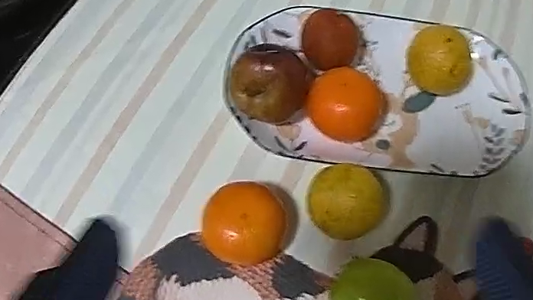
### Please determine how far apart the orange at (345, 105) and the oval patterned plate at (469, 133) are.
~12.9 centimetres

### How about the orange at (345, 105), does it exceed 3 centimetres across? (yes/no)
yes

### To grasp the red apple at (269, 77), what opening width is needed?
~6.3 centimetres

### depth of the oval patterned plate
~40.9 centimetres

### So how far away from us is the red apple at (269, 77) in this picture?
~36.2 centimetres

